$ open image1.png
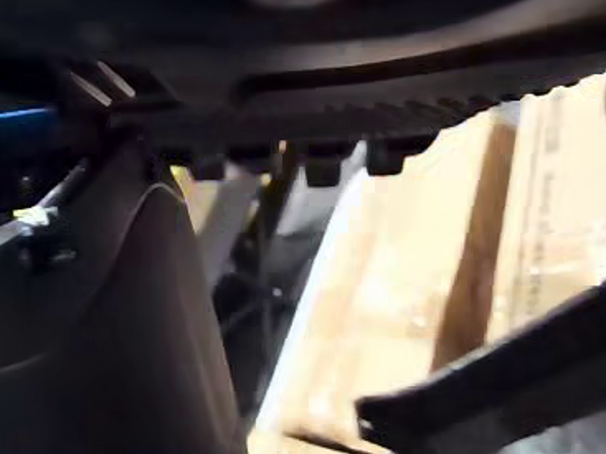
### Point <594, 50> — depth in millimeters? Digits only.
67

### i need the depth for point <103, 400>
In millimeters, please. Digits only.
60

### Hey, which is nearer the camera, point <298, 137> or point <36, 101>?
point <36, 101>

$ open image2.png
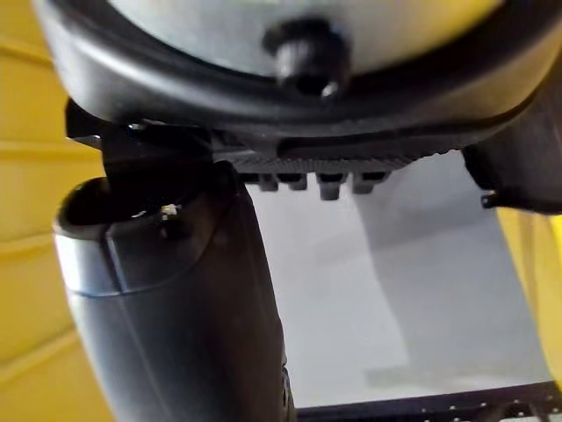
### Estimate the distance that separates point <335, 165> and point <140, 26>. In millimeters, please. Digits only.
58

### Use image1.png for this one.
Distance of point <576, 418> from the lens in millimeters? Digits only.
140

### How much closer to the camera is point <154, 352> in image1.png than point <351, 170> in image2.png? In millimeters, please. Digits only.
20

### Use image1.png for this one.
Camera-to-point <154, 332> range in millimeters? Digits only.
67

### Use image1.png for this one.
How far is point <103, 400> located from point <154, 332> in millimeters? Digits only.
11

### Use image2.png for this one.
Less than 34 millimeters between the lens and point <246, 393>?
no

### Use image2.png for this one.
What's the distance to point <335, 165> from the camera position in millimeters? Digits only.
84

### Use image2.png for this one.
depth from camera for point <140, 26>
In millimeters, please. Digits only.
49

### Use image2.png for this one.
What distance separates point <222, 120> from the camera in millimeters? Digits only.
56

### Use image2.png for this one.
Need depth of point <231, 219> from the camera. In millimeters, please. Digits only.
73

